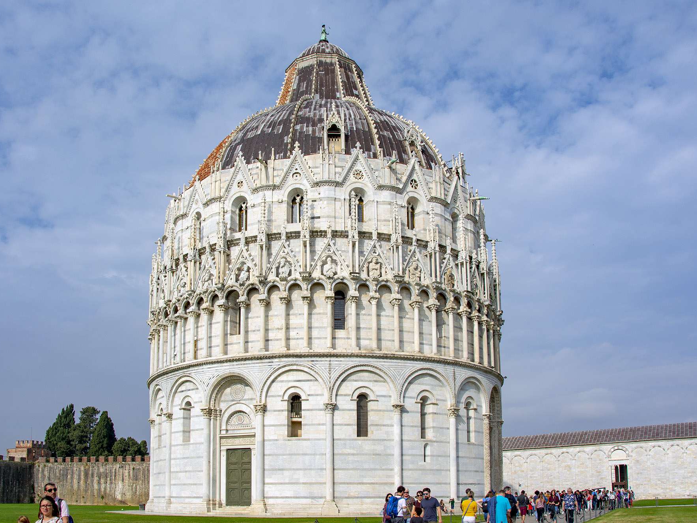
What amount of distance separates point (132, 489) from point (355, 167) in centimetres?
3671

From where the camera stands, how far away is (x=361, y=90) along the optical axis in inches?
2070

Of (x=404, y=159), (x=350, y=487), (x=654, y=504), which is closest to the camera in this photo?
(x=350, y=487)

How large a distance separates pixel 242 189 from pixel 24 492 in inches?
1789

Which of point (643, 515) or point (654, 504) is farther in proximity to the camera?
point (654, 504)

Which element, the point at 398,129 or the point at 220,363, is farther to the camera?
the point at 398,129

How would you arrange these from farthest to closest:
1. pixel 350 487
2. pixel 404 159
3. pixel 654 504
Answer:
pixel 654 504 → pixel 404 159 → pixel 350 487

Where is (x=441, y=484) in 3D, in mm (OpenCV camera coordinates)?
(4649, 11086, 37584)

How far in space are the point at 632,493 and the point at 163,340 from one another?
34313 millimetres

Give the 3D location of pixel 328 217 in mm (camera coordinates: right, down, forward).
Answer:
(-1087, -2319, 39862)

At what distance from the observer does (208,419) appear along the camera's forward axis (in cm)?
3817

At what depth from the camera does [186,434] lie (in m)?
39.3

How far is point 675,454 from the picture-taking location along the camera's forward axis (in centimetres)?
6186

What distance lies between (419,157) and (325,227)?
26.0ft

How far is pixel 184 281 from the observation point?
41697 millimetres

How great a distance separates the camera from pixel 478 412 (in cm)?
4056

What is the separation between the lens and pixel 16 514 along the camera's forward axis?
1591 inches

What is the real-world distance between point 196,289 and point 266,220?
17.6ft

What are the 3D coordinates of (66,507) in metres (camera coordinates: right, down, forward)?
(-4.51, 3.93, 11.95)

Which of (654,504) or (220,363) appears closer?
(220,363)

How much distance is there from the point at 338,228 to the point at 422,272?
5.05 meters

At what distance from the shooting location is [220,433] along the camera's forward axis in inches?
1503

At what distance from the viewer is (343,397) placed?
121 ft
